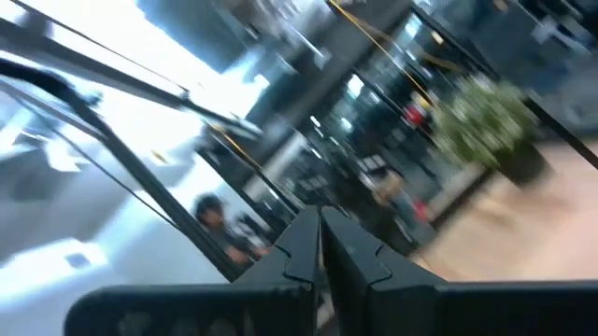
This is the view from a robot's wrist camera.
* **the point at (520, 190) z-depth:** 0.58 meters.
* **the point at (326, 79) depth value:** 4.42 meters.
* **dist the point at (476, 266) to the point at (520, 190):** 0.19 meters.
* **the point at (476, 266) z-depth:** 0.51 meters.
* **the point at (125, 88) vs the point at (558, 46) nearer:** The point at (125, 88).
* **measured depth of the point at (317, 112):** 4.41 meters.
